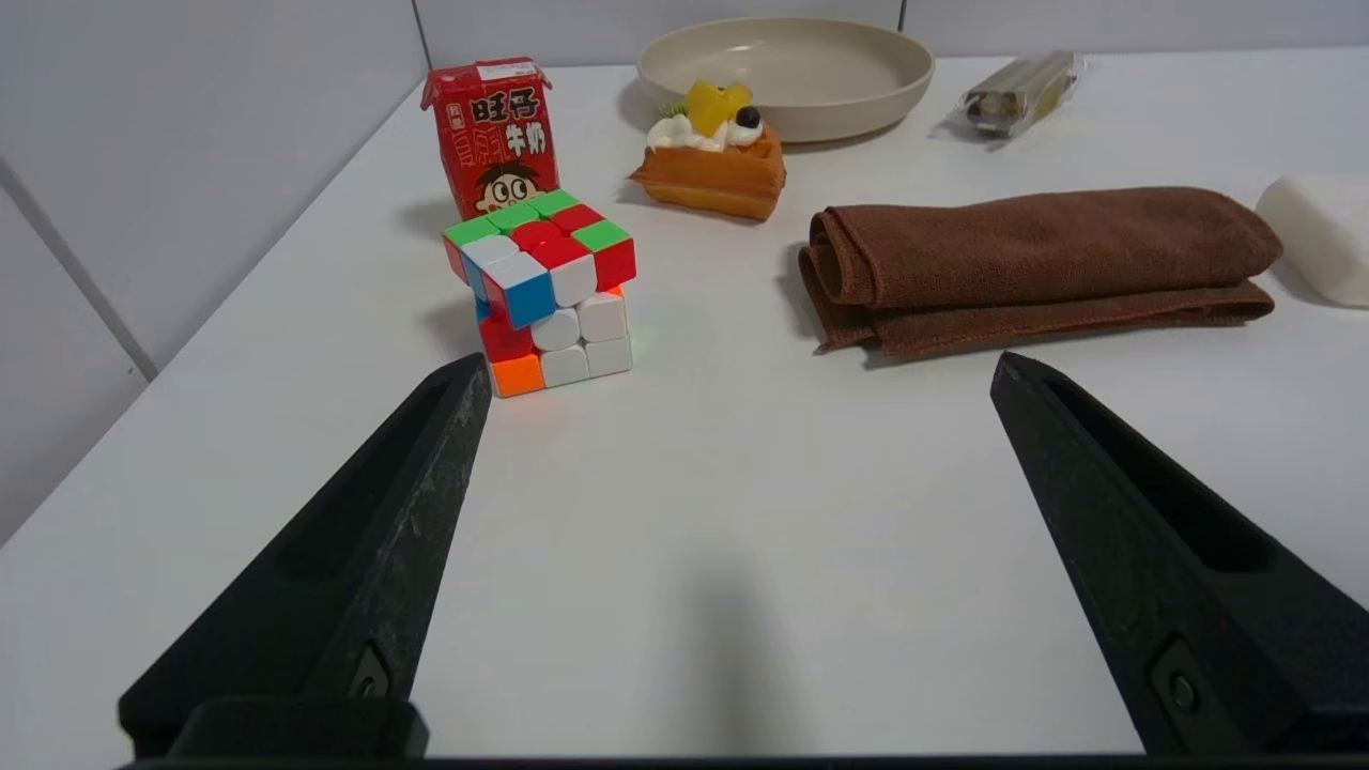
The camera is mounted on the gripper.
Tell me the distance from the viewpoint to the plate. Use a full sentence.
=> In this image, the depth of the plate is roughly 21.7 inches.
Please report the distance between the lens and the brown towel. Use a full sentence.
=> Relative to the camera, the brown towel sits at a depth of 11.0 inches.
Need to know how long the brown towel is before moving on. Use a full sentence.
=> At full length, the brown towel measures close to 7.7 inches.
